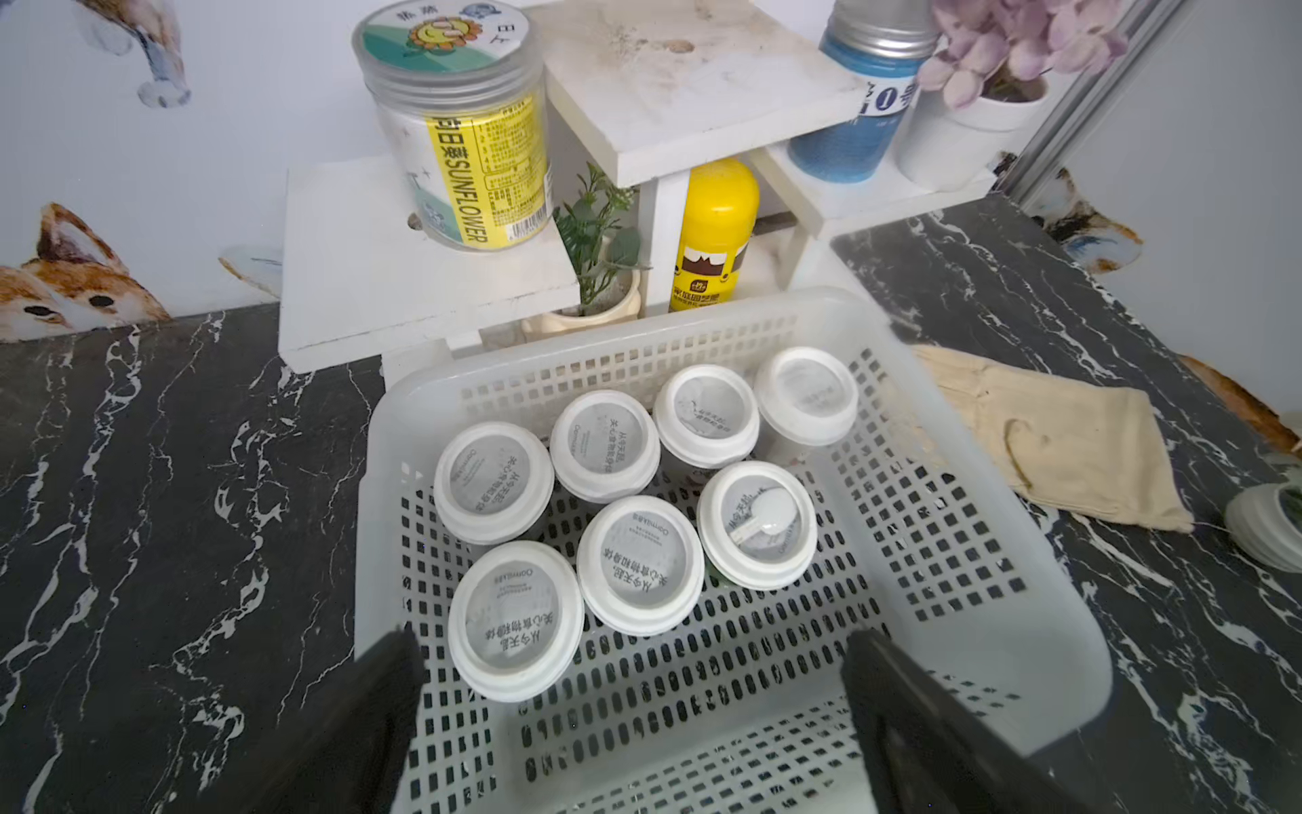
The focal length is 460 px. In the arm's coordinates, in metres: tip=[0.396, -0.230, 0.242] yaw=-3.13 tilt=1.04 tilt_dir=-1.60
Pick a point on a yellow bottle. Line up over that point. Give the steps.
Yellow bottle: pixel (721, 210)
Where the gripper would land: (612, 691)
Gap right in the image ≈ 0.070 m
Gap up in the image ≈ 0.287 m
Image right, in the arm's axes = (cos(yaw), sin(yaw)) = (cos(-3.13), sin(-3.13)) = (-1.000, -0.012)
Image up, in the arm's axes = (-sin(yaw), cos(yaw)) = (0.012, -1.000)
Move = gap right × image right + gap up × image up = 0.070 × (-1.000, -0.012) + 0.287 × (0.012, -1.000) = (-0.067, -0.288) m
New position = tip + move = (0.396, -0.230) + (-0.067, -0.288) = (0.329, -0.518) m
Distance to move = √((-0.067)² + (-0.288)²) = 0.296 m
Lined up already (within 0.02 m)? 0.296 ≥ 0.02, so no
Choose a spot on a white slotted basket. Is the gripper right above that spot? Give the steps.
White slotted basket: pixel (694, 719)
Where the gripper would land: (612, 691)
Gap right in the image ≈ 0.051 m
Gap up in the image ≈ -0.014 m
Image right, in the arm's axes = (cos(yaw), sin(yaw)) = (cos(-3.13), sin(-3.13)) = (-1.000, -0.012)
Image up, in the arm's axes = (-sin(yaw), cos(yaw)) = (0.012, -1.000)
Move = gap right × image right + gap up × image up = 0.051 × (-1.000, -0.012) + (-0.014) × (0.012, -1.000) = (-0.051, 0.013) m
New position = tip + move = (0.396, -0.230) + (-0.051, 0.013) = (0.345, -0.217) m
Distance to move = √((-0.051)² + 0.013²) = 0.053 m
Lined up (within 0.02 m)? 0.053 ≥ 0.02, so no
